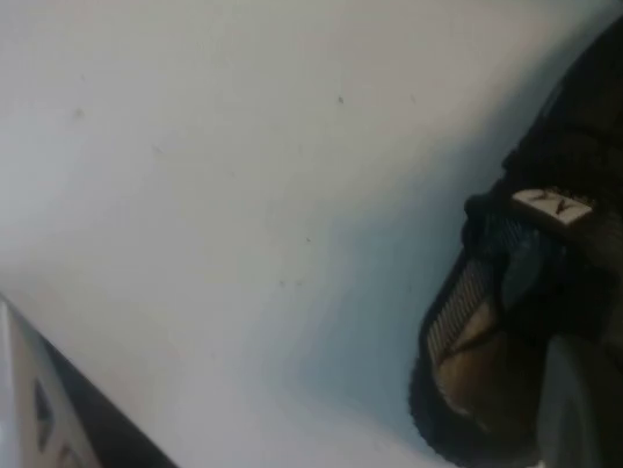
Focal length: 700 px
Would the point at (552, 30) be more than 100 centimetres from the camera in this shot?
nope
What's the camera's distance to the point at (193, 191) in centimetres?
46.1 centimetres
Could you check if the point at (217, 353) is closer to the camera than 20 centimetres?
nope
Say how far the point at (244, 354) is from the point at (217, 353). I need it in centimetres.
1.7 centimetres
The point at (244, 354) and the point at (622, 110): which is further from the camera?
the point at (244, 354)
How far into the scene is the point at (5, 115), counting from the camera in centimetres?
52.3 centimetres
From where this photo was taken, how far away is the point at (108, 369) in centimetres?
44.4 centimetres
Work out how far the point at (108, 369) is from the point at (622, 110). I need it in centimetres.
33.1 centimetres
